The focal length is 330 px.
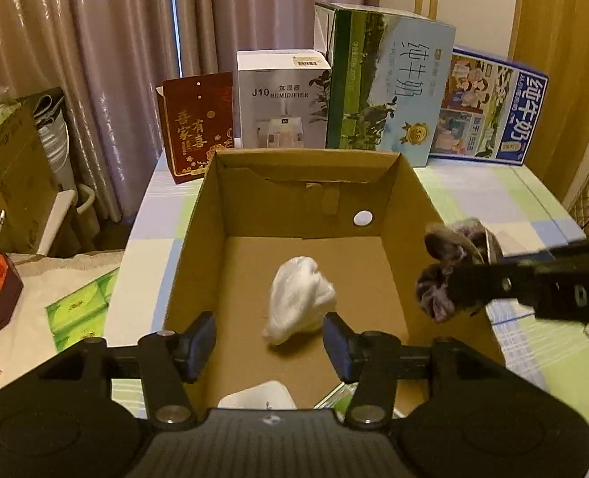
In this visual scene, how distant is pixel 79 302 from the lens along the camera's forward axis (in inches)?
21.17

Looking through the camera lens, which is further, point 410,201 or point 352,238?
point 352,238

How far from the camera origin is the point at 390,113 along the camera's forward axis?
497mm

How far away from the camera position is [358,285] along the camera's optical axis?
38.3 centimetres

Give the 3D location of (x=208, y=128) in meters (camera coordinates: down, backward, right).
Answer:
(-0.168, -0.473, -0.130)

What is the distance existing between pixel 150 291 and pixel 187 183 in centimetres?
21.7

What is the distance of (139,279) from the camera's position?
1.221ft

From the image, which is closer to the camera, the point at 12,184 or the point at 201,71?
the point at 12,184

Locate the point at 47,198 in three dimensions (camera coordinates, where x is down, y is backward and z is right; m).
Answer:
(-0.149, -0.951, -0.893)

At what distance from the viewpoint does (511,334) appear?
1.087ft

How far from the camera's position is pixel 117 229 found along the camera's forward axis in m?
1.521

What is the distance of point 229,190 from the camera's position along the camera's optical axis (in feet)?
1.238

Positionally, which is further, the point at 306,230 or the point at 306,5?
the point at 306,5

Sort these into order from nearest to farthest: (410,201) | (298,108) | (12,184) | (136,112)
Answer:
(410,201)
(298,108)
(12,184)
(136,112)

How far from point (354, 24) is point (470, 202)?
1.138 feet

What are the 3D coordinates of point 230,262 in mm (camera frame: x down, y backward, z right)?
(28, -398, -78)

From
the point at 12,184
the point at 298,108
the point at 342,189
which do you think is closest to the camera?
the point at 342,189

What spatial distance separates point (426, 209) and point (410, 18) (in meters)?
0.306

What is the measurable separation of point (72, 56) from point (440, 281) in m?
1.500

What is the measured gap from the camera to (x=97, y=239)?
56.64 inches

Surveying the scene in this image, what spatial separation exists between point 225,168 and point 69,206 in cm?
102.4

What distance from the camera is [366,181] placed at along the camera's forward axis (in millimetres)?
372

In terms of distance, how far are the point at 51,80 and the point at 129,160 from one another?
1.883ft
